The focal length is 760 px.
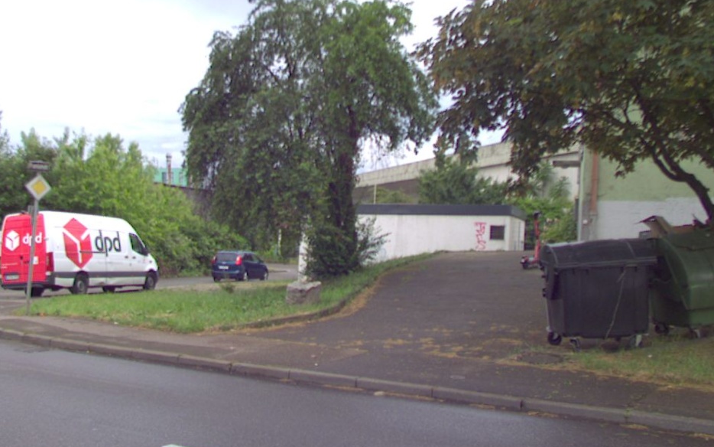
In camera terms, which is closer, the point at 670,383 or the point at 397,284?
the point at 670,383

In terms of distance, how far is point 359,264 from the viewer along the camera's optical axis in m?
18.9

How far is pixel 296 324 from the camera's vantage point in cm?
1326

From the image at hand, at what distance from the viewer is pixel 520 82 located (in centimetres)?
843

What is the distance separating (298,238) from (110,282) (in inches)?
442

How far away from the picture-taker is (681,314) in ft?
34.9

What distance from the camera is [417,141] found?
20.0 m

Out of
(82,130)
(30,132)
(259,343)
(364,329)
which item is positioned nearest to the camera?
(259,343)

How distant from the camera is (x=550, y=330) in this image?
10996mm

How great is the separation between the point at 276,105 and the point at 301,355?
7.77 m

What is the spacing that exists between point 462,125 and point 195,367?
473 centimetres

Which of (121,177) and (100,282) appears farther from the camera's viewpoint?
(121,177)

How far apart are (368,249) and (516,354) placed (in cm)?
892

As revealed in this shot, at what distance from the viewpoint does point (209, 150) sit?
1764 cm

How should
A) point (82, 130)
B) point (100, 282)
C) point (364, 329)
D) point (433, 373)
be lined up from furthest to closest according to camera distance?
point (82, 130)
point (100, 282)
point (364, 329)
point (433, 373)

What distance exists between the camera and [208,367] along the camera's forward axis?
10234 mm

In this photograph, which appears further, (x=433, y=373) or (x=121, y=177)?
(x=121, y=177)

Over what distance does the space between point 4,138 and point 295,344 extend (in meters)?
37.9

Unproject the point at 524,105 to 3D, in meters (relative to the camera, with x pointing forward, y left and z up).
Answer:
(9.51, -1.97, 1.38)

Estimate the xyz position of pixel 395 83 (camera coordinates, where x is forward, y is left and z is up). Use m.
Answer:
(16.37, -0.78, 2.87)

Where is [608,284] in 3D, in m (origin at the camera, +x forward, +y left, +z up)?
(10.28, -3.20, -0.77)

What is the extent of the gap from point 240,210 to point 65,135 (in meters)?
32.8

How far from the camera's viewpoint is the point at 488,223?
1299 inches
